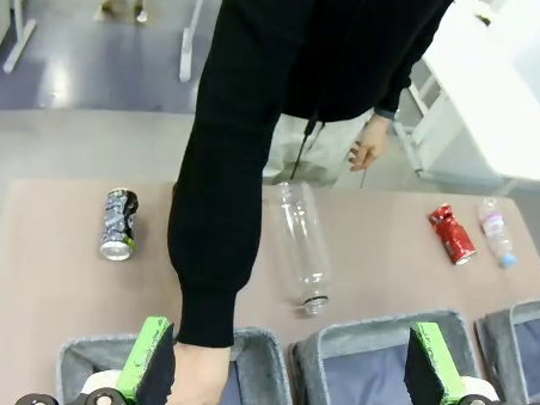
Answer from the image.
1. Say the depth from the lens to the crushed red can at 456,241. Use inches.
I'd estimate 33.3 inches.
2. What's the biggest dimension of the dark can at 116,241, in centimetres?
I'd say 11.4 centimetres.
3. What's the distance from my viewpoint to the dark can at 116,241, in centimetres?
63.2 centimetres, roughly.
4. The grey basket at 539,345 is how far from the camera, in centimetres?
79.9 centimetres, roughly.
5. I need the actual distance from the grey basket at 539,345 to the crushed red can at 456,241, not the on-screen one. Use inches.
Straight line: 12.4 inches.
